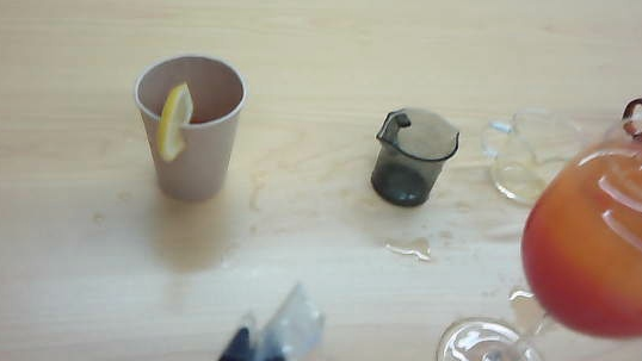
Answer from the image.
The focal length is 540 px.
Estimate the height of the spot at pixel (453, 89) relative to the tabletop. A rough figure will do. 0 centimetres
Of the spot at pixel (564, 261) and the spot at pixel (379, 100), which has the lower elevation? the spot at pixel (379, 100)
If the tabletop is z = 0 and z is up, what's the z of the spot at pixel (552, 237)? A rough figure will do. 16 centimetres
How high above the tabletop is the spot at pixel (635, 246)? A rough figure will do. 18 centimetres
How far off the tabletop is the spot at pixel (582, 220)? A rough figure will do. 18 centimetres
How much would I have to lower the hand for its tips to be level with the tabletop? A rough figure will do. 24 centimetres
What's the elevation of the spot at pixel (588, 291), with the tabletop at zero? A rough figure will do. 15 centimetres
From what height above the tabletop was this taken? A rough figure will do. 34 centimetres
